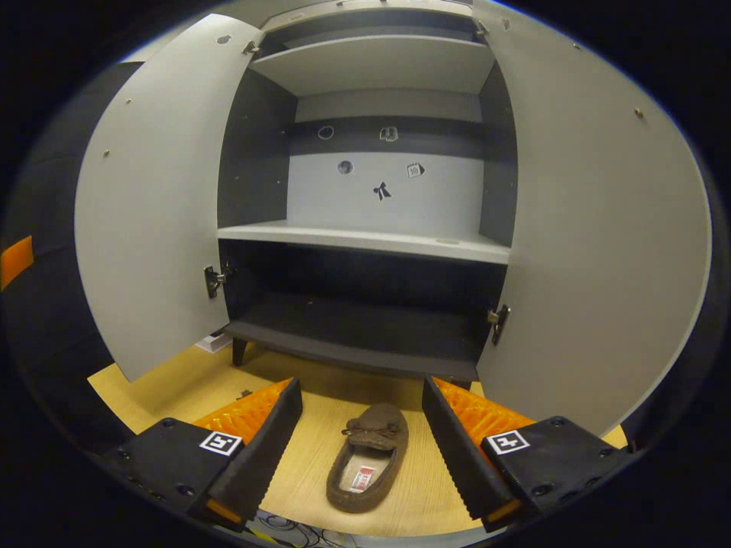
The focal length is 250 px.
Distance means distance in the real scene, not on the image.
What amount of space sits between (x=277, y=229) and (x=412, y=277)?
339mm

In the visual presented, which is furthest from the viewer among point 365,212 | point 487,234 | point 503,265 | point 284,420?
point 365,212

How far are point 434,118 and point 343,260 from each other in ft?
1.522

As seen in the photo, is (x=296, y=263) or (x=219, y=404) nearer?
(x=219, y=404)

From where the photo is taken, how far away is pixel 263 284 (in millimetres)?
514

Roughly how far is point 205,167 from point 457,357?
21.17 inches

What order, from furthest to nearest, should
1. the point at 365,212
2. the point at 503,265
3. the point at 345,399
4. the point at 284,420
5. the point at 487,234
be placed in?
the point at 365,212 > the point at 487,234 > the point at 345,399 > the point at 503,265 > the point at 284,420

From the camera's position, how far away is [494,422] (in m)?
0.081

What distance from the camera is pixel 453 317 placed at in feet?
1.573

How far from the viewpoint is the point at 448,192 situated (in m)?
0.507

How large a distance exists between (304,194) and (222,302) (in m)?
0.362

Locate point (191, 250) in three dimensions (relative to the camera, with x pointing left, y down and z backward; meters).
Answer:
(0.272, -0.045, -0.308)

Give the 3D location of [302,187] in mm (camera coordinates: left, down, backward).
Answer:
(159, -251, -572)

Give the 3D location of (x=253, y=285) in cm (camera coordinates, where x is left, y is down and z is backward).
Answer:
(23.8, 2.6, -48.1)

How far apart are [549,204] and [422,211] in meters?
0.368

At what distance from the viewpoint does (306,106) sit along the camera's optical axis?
0.496 meters

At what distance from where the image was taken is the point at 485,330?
1.075 feet

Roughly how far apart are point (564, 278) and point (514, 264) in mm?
103

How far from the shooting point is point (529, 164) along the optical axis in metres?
0.207

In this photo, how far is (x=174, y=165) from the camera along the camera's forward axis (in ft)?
0.778

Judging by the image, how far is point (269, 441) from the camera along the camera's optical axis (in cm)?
7.8

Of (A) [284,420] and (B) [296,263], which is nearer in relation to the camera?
(A) [284,420]
